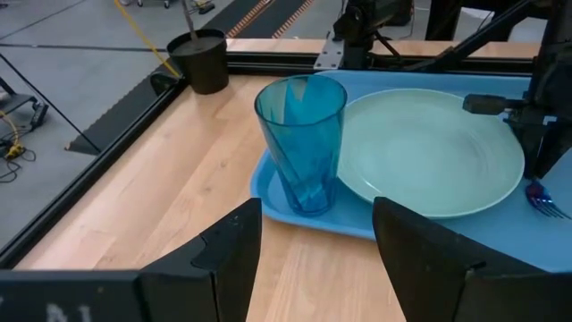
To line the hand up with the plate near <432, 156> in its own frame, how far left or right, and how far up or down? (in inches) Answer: Right: 7.5 in and down: 2.9 in
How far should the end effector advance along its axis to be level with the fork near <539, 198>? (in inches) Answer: About 8.2 in
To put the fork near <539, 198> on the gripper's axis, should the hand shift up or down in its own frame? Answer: Down
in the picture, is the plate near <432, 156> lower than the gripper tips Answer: No
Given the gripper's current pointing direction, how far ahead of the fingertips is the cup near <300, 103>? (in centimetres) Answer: About 22.8 cm
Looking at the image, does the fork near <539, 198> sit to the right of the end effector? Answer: Yes
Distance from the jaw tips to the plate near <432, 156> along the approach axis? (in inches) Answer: About 11.4 in
